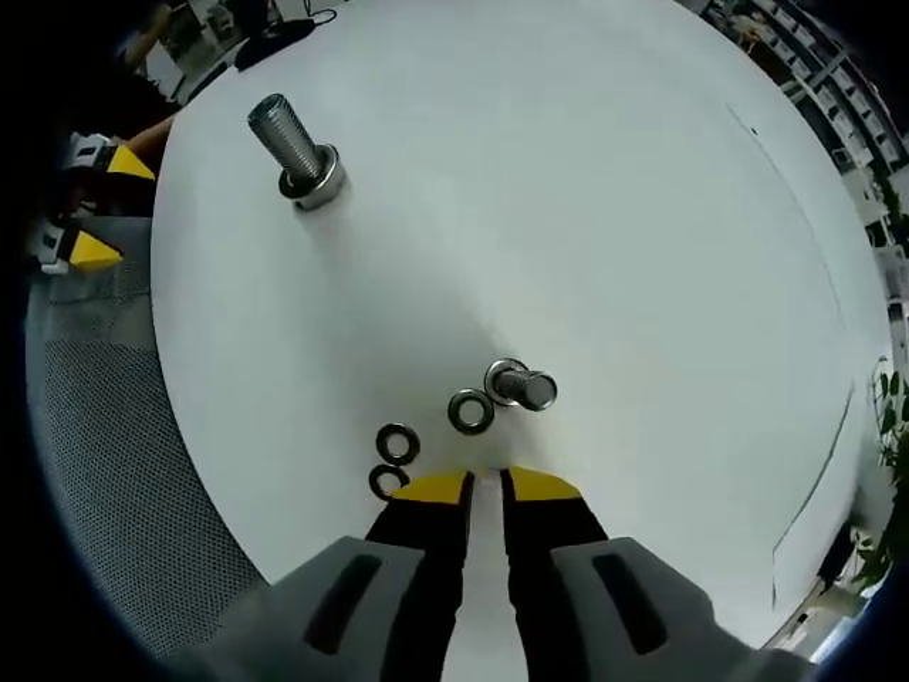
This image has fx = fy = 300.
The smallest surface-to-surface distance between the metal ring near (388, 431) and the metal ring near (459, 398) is 1.6 cm.
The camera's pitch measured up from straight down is 6 deg.
